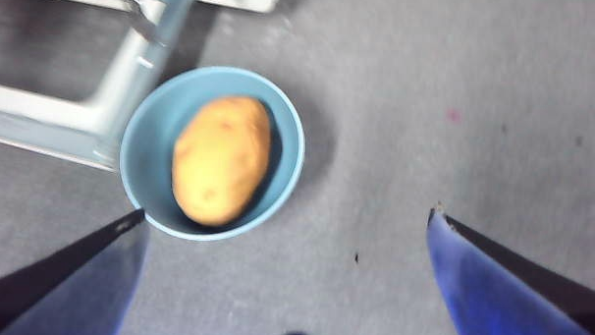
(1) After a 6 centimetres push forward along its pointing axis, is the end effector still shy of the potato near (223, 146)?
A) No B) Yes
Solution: B
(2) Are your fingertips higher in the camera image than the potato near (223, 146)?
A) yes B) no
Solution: B
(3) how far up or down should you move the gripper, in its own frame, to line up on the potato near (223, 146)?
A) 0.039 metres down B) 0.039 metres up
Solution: A
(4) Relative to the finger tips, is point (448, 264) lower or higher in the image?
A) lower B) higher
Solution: A
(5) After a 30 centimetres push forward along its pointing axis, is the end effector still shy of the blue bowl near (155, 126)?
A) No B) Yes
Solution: A
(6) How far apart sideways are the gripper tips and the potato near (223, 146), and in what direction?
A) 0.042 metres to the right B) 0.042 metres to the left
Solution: B
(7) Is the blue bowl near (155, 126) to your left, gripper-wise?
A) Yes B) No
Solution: A
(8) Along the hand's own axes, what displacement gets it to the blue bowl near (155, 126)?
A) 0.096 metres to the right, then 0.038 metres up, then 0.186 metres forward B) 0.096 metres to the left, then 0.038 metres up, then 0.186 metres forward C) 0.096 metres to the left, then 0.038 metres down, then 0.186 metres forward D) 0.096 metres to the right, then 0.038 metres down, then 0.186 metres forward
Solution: C
